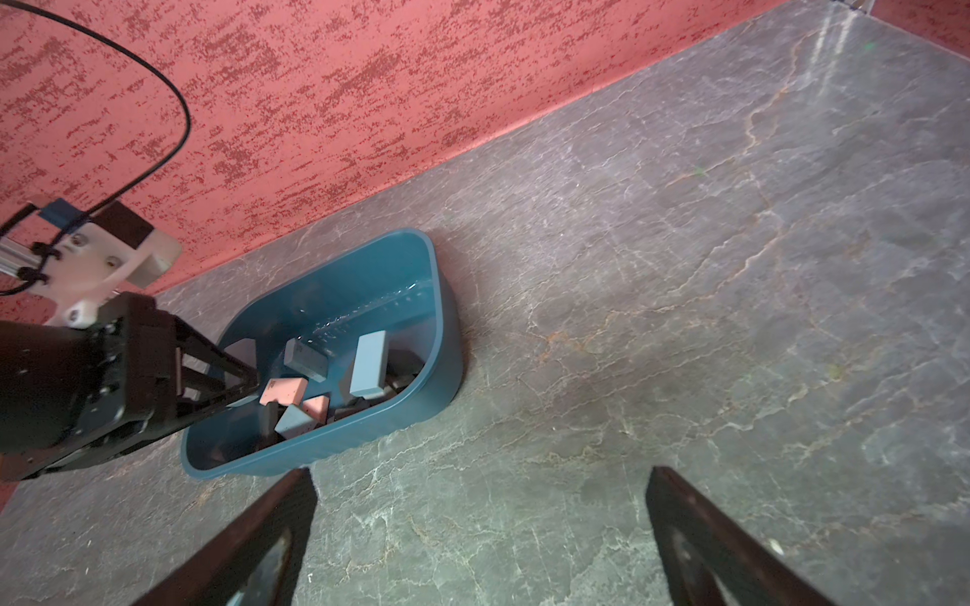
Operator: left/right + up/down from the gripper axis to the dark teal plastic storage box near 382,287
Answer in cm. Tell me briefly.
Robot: You'd move 10.5 cm to the left and 6.3 cm down.
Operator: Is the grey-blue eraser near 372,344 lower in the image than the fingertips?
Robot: No.
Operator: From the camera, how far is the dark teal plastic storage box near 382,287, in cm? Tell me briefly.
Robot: 35.9 cm.
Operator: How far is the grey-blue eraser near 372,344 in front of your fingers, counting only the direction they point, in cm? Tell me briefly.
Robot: 16.2 cm ahead.
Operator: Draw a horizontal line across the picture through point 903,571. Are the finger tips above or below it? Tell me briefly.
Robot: The finger tips appear above point 903,571 in the picture.
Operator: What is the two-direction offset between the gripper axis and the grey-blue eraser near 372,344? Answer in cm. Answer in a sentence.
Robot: The gripper should go 8.6 cm to the left and 6.3 cm down.
